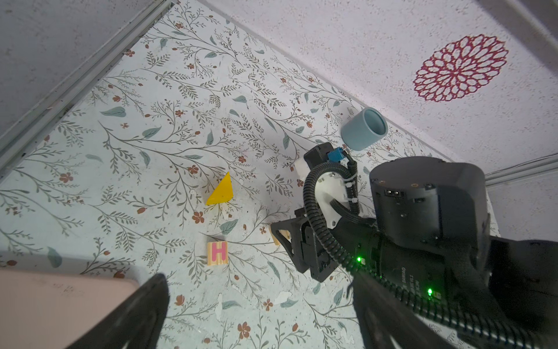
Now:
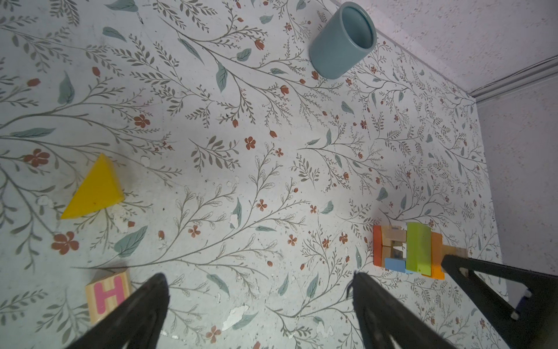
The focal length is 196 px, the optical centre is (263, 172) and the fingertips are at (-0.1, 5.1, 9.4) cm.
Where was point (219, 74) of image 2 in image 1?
[285, 139]
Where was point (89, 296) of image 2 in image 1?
[208, 249]
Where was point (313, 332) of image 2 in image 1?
[337, 334]
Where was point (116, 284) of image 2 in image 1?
[223, 246]
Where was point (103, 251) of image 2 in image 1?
[214, 227]
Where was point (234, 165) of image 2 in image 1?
[289, 194]
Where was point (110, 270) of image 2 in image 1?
[217, 239]
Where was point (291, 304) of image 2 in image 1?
[322, 304]
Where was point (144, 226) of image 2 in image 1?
[236, 219]
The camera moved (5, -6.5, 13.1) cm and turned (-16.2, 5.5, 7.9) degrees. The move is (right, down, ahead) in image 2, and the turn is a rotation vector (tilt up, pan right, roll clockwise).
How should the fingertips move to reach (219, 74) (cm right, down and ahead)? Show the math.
In image 1: (285, 139)
Lens distortion: small
Without the rotation = (285, 139) rotated by (16.2, -5.5, -7.9) degrees = (258, 76)
Disparity in x = 258 - 219 = 39 px
Pixels from centre = 258 - 263 = -5 px
Depth = (focal length * move right - pixels from centre * move ahead) / disparity = (196 * 5 - (-5) * 13.1) / 39 = (980 - (-65.5)) / 39 = 1045.5 / 39 = 26.8 cm
Right of the camera ~ -5.9 cm
Down from the camera ~ -12.7 cm
Offset = (right, down, depth) - fingertips = (-5.9, -12.7, 26.8) - (-0.1, 5.1, 9.4) = (-5.8, -17.8, 17.4) cm
Is that point where the fingertips would close? no
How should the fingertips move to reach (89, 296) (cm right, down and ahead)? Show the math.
In image 1: (208, 249)
Lens distortion: small
Without the rotation = (208, 249) rotated by (16.2, -5.5, -7.9) degrees = (199, 199)
Disparity in x = 199 - 89 = 110 px
Pixels from centre = 199 - 263 = -64 px
Depth = (focal length * move right - pixels from centre * move ahead) / disparity = (196 * 5 - (-64) * 13.1) / 110 = (980 - (-838.4)) / 110 = 1818.4 / 110 = 16.5 cm
Right of the camera ~ -14.6 cm
Down from the camera ~ 9.8 cm
Offset = (right, down, depth) - fingertips = (-14.6, 9.8, 16.5) - (-0.1, 5.1, 9.4) = (-14.5, 4.7, 7.1) cm
Is that point where the fingertips would close? no
